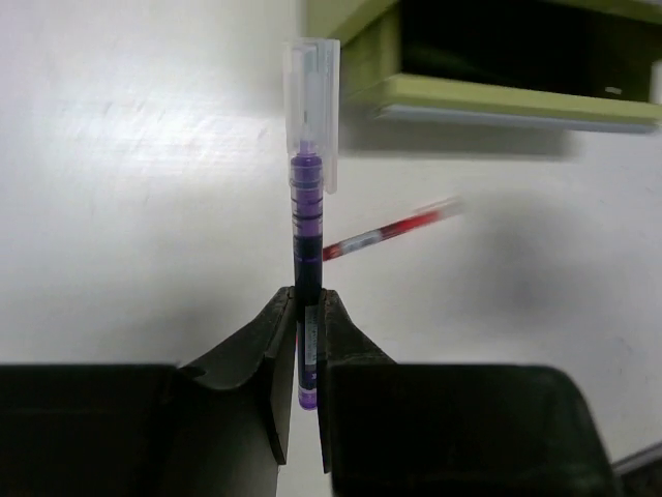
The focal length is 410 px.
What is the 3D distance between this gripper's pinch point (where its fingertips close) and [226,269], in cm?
12.8

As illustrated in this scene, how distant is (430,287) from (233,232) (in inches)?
6.42

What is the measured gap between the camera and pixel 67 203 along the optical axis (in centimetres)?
22.6

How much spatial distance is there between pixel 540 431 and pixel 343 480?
0.60 inches

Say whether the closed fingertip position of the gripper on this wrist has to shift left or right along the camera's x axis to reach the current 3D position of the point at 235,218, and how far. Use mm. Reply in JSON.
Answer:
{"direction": "left", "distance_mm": 51}

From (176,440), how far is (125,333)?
0.235 metres

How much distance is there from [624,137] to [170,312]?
17.66 inches

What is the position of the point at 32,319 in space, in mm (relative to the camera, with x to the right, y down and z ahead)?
(-163, 37, 225)

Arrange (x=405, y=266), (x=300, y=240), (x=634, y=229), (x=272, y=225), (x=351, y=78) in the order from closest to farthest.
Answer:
1. (x=300, y=240)
2. (x=351, y=78)
3. (x=272, y=225)
4. (x=405, y=266)
5. (x=634, y=229)

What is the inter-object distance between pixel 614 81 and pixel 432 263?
210 millimetres

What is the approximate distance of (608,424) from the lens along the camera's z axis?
0.433 metres

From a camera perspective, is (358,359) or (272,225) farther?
(272,225)

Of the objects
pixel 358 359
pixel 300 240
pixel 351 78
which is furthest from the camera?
pixel 351 78

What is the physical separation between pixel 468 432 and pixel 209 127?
0.252 meters

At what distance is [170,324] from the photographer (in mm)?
253

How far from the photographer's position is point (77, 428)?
0.101ft

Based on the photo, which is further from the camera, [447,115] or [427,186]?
[427,186]

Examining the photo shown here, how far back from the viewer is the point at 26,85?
214 millimetres

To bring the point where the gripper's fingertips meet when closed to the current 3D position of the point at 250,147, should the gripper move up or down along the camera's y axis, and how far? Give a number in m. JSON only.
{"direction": "up", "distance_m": 0.084}

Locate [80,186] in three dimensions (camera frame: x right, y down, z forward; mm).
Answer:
(-137, -37, 228)

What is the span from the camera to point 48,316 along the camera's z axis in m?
0.227

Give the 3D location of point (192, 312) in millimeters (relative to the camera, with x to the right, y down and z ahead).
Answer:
(-83, 38, 258)

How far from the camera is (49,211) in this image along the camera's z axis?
0.732ft

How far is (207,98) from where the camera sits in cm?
24.9

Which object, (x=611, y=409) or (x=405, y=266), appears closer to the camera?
(x=405, y=266)

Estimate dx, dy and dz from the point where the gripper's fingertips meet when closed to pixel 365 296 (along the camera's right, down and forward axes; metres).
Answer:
(0.037, 0.016, 0.154)

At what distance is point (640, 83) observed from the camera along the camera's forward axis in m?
0.309
